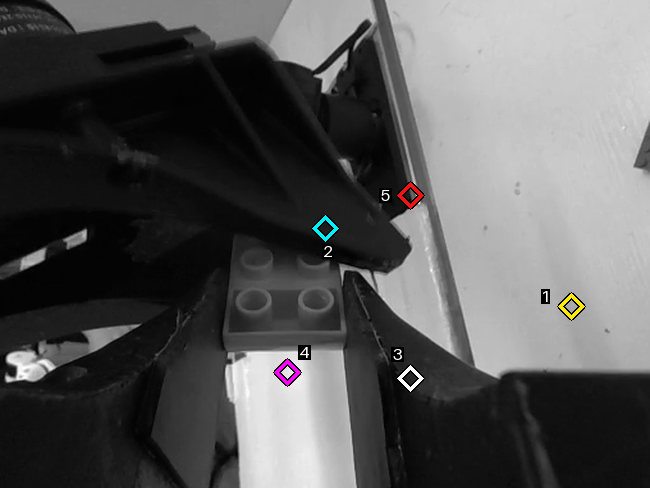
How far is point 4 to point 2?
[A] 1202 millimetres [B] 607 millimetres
B

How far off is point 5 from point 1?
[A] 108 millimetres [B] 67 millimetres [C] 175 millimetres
C

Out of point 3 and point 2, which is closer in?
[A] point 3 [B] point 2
A

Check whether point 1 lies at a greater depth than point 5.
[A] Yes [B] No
B

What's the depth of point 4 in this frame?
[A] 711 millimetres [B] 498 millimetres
A

